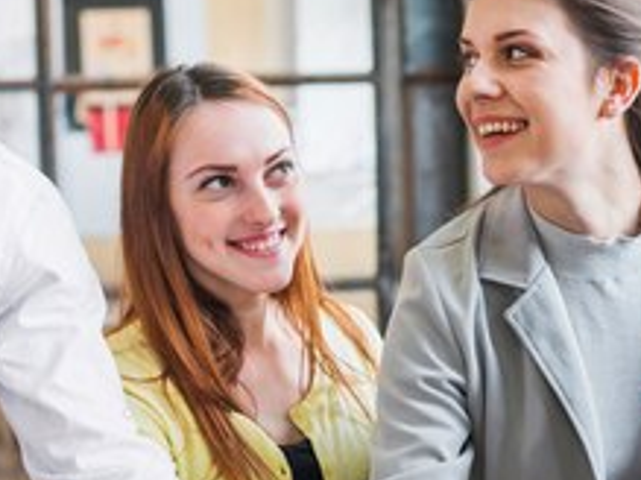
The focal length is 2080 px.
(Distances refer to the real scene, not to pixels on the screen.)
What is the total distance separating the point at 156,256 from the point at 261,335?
143 millimetres

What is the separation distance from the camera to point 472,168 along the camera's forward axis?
4.56 metres

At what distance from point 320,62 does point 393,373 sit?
2636 millimetres

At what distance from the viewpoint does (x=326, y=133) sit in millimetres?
4688

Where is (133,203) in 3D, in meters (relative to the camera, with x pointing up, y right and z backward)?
(0.04, -0.20, -2.30)

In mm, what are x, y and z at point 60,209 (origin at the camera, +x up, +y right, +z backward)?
(28, -242, -1962)

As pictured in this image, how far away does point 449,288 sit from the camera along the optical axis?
2.13m

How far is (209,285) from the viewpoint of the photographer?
228cm

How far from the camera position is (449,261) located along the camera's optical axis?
2159 millimetres

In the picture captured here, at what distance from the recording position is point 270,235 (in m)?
2.24

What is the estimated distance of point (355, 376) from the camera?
2.32m

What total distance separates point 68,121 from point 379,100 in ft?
2.26

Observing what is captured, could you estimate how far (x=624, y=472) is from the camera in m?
2.05

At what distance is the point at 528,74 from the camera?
84.0 inches

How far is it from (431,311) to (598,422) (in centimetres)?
21

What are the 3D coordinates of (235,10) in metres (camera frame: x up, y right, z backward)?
(0.51, -0.19, -4.67)

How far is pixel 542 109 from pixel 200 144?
0.39 m
